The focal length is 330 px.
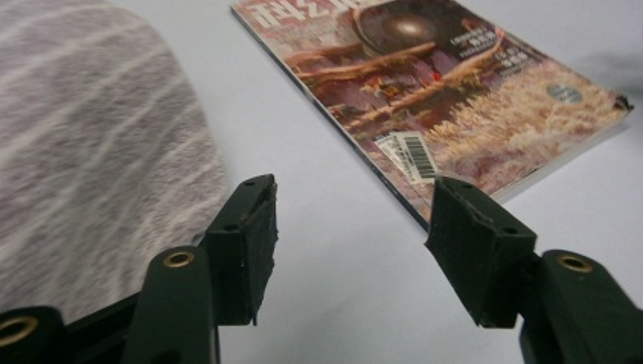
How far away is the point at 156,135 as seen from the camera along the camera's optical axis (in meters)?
0.133

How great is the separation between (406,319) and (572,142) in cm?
15.7

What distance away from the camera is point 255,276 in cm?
7.6

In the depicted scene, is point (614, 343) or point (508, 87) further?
point (508, 87)

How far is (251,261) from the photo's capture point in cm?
7.2

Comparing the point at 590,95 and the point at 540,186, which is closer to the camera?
the point at 540,186

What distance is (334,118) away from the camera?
20.1 cm

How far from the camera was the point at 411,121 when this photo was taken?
20.2 cm

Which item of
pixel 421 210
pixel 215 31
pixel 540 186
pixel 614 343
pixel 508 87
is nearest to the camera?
pixel 614 343

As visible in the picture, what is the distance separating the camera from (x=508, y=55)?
0.256m

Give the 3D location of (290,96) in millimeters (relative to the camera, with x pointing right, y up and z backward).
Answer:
(-21, 56, -218)

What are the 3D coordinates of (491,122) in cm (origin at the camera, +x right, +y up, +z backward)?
(10.6, 3.7, -20.5)

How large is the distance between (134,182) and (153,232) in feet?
0.068

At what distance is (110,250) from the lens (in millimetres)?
114

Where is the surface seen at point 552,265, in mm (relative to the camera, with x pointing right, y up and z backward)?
(44, -16, -63)

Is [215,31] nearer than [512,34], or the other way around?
[215,31]

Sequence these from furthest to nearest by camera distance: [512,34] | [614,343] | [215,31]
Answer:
[512,34] > [215,31] > [614,343]

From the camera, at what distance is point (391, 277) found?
145 millimetres

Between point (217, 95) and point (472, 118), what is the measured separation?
0.534ft

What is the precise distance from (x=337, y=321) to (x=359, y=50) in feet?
0.639

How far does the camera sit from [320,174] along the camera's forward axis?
0.179 meters

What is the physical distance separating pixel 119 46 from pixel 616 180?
26.2 cm

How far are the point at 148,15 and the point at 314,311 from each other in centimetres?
27.5
